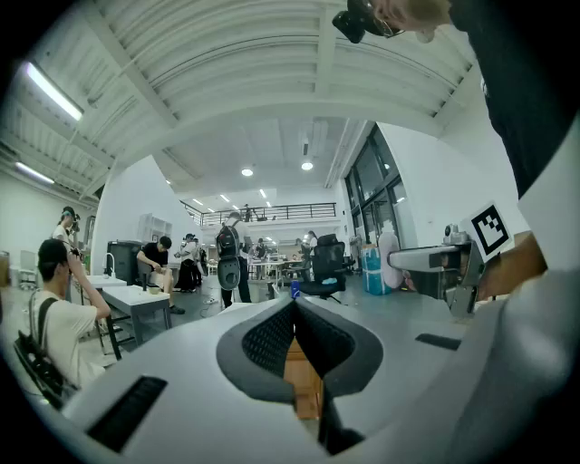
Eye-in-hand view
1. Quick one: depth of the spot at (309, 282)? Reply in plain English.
The spot at (309, 282) sits about 1.81 m away.
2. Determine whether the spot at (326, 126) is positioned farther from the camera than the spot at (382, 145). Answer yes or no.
yes
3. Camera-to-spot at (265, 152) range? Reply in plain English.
Close to 4.99 m.
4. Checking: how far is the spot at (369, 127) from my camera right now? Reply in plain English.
I'd say 3.21 m.
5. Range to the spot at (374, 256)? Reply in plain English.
I'd say 2.18 m.
